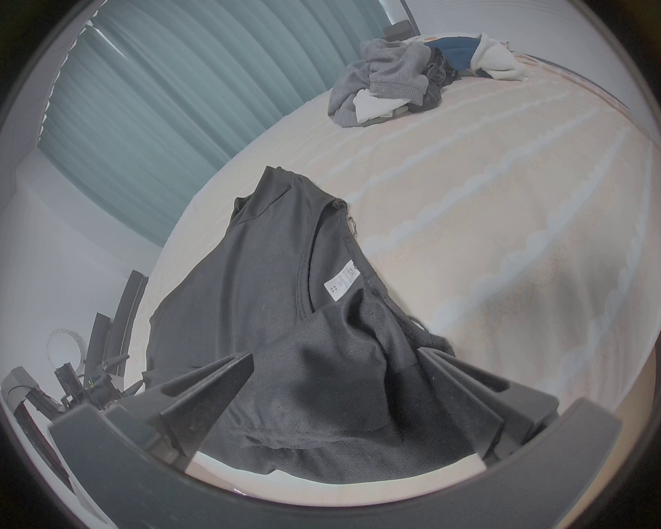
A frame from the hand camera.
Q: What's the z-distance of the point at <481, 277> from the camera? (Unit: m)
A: 0.097 meters
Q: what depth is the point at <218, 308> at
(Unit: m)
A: 0.206 meters
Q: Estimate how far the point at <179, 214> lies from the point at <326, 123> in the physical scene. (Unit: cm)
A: 201.7 centimeters
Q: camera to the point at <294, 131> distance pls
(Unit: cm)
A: 50.7 centimeters
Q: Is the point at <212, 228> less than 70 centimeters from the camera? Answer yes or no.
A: yes
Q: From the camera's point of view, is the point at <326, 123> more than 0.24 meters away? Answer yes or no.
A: yes
